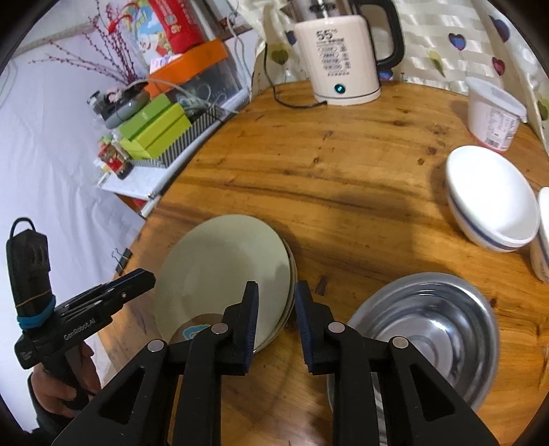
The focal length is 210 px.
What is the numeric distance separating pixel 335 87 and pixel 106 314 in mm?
452

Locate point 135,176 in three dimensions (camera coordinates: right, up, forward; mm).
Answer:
(-424, 171, 525)

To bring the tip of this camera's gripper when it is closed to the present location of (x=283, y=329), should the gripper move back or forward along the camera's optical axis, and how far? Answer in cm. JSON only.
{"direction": "forward", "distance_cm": 4.3}

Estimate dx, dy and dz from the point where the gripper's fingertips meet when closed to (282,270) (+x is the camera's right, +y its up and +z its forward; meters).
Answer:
(0.005, 0.006, 0.039)

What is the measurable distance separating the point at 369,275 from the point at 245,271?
0.365 ft

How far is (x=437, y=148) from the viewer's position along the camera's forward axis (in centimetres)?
21.0

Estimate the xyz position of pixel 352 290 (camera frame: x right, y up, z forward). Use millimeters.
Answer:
(67, -50, 169)

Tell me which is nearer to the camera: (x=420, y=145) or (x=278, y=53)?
(x=420, y=145)

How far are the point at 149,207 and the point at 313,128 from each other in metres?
0.846

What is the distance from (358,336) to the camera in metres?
0.067

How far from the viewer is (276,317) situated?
14.8 centimetres

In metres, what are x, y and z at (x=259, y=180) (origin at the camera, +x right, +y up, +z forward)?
(-0.021, 0.073, 0.287)

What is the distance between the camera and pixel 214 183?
0.322 m

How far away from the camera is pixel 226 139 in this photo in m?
0.397

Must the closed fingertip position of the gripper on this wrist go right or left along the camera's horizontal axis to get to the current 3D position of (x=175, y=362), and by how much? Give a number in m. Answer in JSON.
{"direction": "left", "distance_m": 0.037}

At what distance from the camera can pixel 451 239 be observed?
5.99 inches

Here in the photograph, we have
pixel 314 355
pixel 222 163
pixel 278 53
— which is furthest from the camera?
pixel 278 53

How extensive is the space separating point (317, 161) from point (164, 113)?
0.421 meters

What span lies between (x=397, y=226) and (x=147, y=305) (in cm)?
32.2

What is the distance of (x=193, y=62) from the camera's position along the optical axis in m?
0.404

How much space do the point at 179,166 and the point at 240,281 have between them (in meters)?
0.393

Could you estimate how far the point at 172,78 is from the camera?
16.29 inches

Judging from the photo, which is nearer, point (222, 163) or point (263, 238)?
point (263, 238)

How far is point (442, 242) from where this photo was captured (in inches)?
6.11

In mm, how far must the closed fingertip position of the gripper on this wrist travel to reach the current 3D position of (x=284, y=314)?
35

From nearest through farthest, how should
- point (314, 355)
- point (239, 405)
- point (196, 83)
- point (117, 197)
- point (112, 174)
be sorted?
point (314, 355) < point (239, 405) < point (196, 83) < point (112, 174) < point (117, 197)

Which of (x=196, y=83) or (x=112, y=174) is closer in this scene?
(x=196, y=83)
